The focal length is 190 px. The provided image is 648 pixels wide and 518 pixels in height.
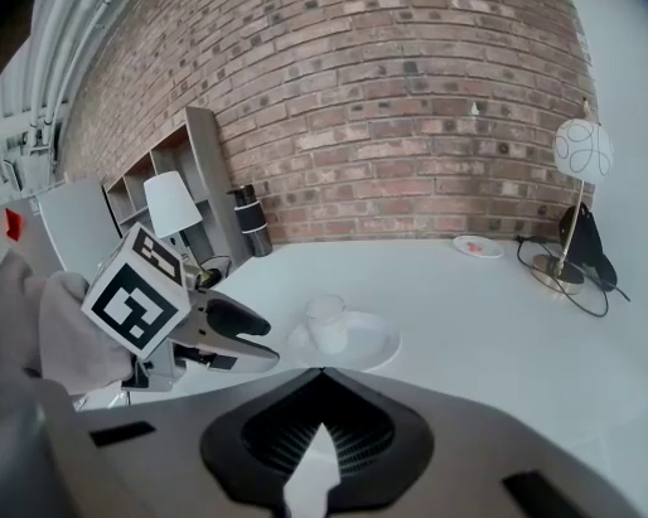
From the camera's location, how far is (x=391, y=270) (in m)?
0.46

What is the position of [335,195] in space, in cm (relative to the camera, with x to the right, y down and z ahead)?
(3.9, -20.7, 61.7)

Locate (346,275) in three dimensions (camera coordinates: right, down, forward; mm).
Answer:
(56, 41, 478)

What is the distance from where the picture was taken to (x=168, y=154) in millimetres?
626

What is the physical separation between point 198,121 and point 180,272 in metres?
0.68

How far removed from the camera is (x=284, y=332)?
33.6 cm

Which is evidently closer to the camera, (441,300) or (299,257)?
(441,300)

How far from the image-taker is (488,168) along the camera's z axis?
0.44 meters

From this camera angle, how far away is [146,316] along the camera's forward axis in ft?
0.33

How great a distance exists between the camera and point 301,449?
0.233ft

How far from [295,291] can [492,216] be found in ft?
2.10

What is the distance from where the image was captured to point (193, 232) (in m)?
0.77

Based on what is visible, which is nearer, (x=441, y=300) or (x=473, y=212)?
(x=441, y=300)

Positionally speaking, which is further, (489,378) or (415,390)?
(489,378)

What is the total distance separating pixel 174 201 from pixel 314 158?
1.435 feet

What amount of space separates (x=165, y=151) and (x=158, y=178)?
33.1 centimetres

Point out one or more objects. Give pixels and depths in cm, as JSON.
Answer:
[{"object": "dish", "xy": [373, 340], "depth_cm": 27.8}, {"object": "cup", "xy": [325, 322], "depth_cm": 24.7}]

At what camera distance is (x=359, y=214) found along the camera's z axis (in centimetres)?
62.4
